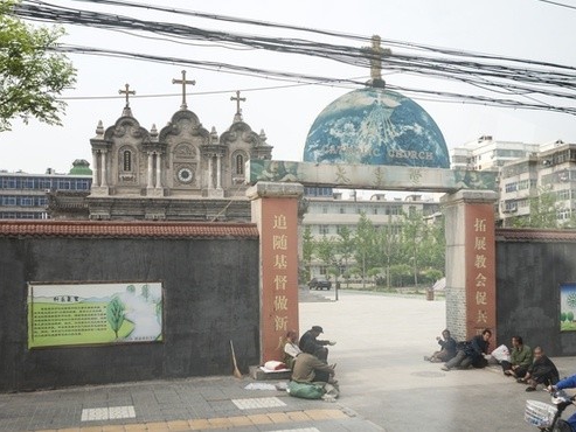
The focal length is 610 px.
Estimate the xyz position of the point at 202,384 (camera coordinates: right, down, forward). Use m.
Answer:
(-1.80, 3.57, 12.84)

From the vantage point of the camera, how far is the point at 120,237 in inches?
522

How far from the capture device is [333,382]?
12.1 metres

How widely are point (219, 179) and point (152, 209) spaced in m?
5.42

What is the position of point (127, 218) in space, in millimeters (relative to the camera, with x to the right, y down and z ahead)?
(-11523, 209, 43905)

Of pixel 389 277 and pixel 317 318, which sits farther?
pixel 389 277

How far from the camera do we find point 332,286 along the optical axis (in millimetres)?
72958

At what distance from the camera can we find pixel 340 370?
14186 mm

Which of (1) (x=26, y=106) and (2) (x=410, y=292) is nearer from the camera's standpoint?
(1) (x=26, y=106)

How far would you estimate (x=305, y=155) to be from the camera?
15041mm

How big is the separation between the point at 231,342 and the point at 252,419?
394 cm

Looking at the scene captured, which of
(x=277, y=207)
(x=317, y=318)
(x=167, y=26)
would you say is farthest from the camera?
(x=317, y=318)

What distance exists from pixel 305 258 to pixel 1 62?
5724 cm

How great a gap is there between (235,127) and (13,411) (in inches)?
1515

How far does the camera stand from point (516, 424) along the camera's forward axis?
31.3 ft

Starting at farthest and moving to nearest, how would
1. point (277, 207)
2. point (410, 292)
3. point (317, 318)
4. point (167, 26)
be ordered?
1. point (410, 292)
2. point (317, 318)
3. point (277, 207)
4. point (167, 26)

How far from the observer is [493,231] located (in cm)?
1551

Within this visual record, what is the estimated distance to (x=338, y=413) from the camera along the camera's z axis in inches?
404

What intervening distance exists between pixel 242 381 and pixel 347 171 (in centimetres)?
545

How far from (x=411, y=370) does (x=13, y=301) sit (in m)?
8.83

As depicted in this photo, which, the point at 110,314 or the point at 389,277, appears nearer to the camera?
the point at 110,314

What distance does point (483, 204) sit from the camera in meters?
15.5

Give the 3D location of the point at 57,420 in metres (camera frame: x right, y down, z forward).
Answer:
(-3.78, 3.37, 10.05)
